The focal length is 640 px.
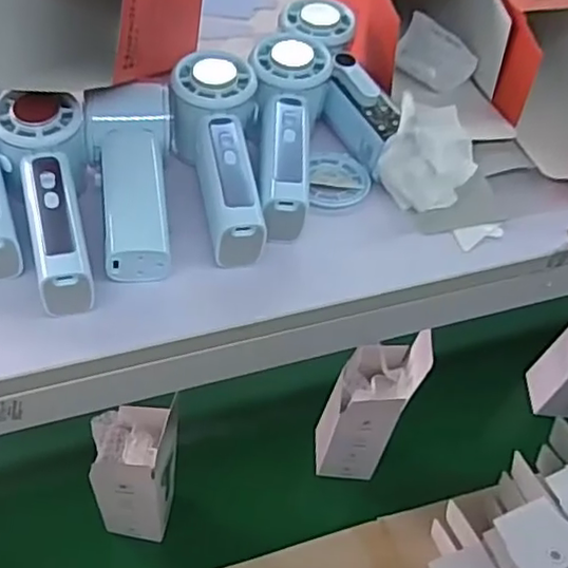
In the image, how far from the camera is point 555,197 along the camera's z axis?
19.91 inches

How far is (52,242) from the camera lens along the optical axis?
1.187 ft

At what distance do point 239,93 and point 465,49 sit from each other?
20.6 centimetres

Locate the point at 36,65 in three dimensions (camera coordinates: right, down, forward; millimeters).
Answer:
(-167, -144, 433)

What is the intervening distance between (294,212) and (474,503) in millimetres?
546

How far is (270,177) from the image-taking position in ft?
1.405

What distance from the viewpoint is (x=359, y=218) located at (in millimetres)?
471

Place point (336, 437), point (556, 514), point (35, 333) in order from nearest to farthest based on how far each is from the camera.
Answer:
point (35, 333) < point (556, 514) < point (336, 437)

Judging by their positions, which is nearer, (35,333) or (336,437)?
(35,333)

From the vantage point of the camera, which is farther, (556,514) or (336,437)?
(336,437)

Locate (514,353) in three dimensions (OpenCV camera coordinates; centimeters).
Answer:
(32.7, 10.8, 98.9)

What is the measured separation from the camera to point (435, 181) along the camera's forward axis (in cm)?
48.4

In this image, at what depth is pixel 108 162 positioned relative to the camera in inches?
16.81

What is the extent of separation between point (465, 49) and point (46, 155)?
1.119ft

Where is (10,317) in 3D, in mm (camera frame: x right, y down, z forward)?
(-173, 20, 381)

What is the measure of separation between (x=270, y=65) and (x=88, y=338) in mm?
231

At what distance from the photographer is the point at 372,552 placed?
29.89 inches

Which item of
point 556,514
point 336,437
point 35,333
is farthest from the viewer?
point 336,437

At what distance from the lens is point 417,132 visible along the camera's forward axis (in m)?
0.481

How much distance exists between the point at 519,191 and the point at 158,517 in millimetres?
505

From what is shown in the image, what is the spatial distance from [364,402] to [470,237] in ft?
0.994

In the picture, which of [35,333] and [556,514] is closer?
[35,333]

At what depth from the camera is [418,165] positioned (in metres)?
0.473
